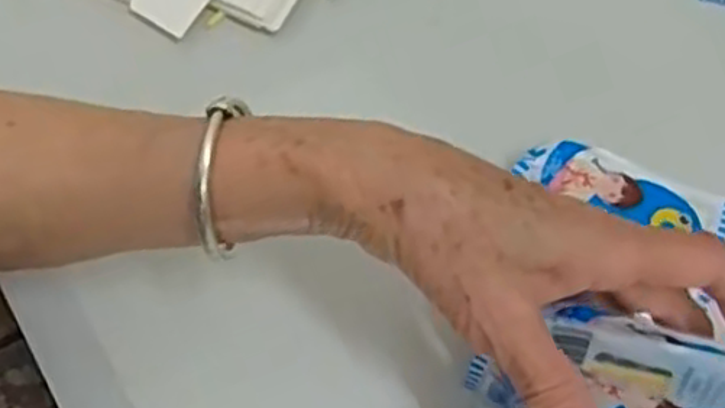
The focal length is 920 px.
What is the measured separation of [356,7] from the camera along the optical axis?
0.469 meters

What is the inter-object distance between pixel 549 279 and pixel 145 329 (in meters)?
0.181

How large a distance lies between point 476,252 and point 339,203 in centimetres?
4.6

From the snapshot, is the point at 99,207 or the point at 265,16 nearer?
the point at 99,207

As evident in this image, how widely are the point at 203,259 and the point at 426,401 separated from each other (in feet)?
0.370

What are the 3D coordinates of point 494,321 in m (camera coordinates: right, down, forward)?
(0.041, 0.037, 0.286)

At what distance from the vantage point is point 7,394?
1.043 meters

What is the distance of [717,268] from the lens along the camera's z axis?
0.985 ft

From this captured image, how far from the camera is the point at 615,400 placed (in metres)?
0.326

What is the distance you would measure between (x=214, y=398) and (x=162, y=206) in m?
0.107

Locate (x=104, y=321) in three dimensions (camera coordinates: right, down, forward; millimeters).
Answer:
(-107, 49, 389)

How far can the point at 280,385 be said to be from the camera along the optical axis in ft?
1.260

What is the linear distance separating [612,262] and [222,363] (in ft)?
0.573

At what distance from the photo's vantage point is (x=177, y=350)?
1.275 ft

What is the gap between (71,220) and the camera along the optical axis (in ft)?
1.035

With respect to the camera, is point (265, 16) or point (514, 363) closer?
point (514, 363)

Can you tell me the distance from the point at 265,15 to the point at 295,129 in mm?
172

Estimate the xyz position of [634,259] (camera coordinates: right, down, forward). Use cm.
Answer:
(8.8, 1.8, 29.4)

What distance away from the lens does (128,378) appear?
383mm

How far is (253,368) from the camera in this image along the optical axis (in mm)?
387
